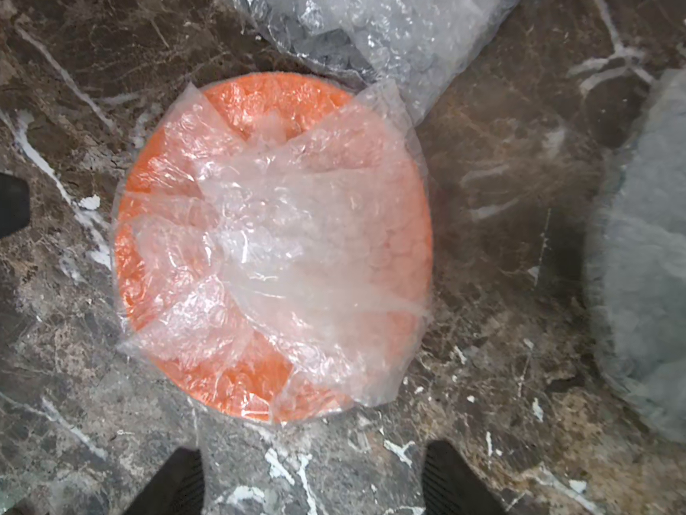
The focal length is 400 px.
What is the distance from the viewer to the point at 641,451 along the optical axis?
196mm

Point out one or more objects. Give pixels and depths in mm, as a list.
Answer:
- orange dinner plate (275, 92): 180 mm

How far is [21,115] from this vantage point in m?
0.206

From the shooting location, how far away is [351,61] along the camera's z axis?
0.577ft

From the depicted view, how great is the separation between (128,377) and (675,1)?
31.8cm

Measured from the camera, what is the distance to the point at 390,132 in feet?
0.554

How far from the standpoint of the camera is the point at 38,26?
0.205 meters

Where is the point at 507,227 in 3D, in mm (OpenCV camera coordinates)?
(78, -14, 197)

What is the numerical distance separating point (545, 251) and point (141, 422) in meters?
0.220

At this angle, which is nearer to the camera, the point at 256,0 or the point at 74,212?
the point at 256,0

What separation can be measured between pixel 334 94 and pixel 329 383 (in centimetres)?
11.7

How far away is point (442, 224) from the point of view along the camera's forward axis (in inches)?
7.80

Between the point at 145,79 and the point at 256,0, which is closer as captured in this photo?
the point at 256,0

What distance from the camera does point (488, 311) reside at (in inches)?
7.79

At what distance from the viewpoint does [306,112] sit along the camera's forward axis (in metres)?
0.176

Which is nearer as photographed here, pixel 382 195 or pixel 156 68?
pixel 382 195

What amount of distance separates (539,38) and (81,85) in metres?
0.239

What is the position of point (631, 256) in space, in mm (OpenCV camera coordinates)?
(115, -1, 170)
